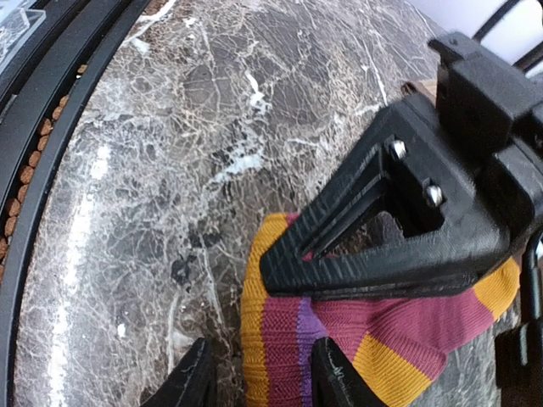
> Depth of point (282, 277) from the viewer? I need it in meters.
0.096 meters.
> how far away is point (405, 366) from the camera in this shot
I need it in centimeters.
It's roughly 10.4 centimeters from the lens.
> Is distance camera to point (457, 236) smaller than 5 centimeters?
no
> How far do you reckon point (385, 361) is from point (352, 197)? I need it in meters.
Approximately 0.077 meters.
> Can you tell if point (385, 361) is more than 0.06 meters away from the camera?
yes
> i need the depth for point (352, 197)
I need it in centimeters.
It's roughly 10.0 centimeters from the lens.
